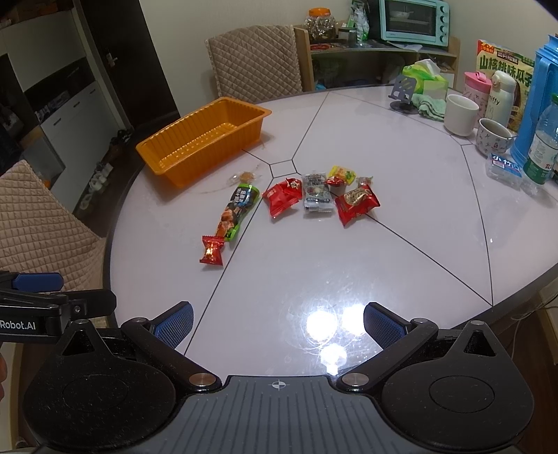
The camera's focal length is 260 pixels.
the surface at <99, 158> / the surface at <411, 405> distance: 3.016 m
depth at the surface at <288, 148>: 0.525 m
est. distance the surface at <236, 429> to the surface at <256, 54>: 1.378 m
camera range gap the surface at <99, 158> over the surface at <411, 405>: 2.133 m
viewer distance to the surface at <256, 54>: 1.034 m
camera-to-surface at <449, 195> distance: 0.380 m
